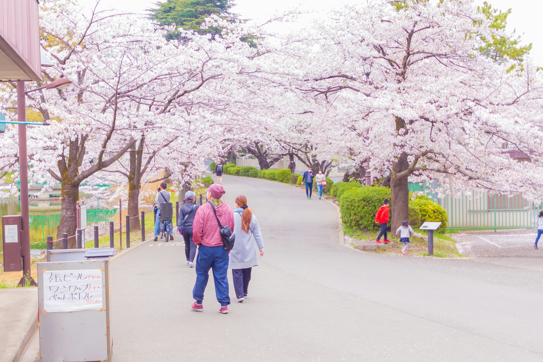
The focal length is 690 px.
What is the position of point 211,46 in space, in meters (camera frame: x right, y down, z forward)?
(-1.79, -4.03, 20.54)

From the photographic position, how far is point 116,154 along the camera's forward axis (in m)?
20.1

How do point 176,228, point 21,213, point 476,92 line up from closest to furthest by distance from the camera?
point 21,213 < point 476,92 < point 176,228

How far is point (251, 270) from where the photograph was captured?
13.5 m

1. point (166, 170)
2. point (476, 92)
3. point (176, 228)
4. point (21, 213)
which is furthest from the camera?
point (166, 170)

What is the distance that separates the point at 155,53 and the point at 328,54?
5329mm

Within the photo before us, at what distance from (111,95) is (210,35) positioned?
55.1ft

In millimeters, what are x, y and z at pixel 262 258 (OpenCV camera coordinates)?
(-233, 1935, 17334)

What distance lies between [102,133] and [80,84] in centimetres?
159

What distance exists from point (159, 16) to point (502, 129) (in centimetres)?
2868

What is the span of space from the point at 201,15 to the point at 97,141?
2163 centimetres

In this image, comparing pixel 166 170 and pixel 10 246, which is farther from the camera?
pixel 166 170

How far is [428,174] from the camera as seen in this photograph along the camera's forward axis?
70.4ft

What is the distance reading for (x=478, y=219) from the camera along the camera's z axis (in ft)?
84.3

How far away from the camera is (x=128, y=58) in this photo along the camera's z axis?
20.7 m

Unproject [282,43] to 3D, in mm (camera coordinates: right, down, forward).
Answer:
(396, -5135, 25829)

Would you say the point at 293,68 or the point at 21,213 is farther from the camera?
the point at 293,68

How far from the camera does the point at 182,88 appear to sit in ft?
69.6

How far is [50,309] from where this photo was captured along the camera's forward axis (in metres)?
6.78

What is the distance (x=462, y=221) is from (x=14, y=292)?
59.5ft

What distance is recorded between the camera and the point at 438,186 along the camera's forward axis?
2623 centimetres

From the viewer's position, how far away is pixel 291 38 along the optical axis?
1015 inches
